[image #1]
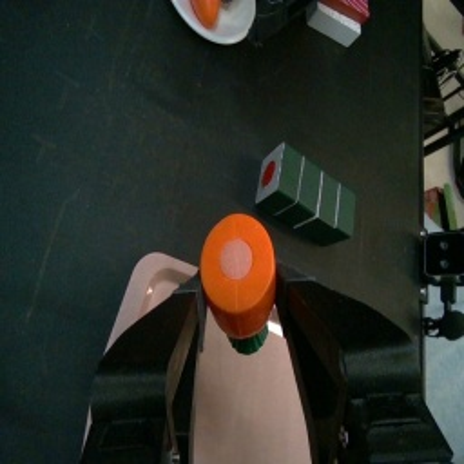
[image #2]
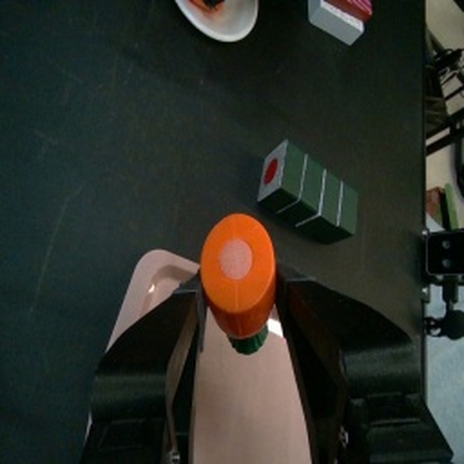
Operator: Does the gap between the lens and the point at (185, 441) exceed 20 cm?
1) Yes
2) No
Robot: 2
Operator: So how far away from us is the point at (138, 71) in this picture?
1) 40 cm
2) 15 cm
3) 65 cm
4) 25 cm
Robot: 4
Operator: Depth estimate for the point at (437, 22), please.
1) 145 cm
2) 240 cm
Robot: 2
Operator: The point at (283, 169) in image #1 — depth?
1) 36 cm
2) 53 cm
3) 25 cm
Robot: 3
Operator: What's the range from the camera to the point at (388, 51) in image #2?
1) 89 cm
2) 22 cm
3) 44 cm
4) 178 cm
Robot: 3
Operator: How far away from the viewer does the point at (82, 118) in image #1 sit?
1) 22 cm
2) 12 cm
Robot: 1
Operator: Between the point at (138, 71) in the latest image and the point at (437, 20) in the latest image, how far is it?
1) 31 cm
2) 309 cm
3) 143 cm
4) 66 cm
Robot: 2
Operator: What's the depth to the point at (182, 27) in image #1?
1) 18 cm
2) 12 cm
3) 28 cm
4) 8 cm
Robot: 3
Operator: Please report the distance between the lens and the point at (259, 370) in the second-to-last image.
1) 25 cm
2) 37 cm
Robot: 1
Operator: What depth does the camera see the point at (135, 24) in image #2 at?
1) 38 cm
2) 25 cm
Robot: 2
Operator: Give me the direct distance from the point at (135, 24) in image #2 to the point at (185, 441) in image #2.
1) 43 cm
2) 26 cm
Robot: 2
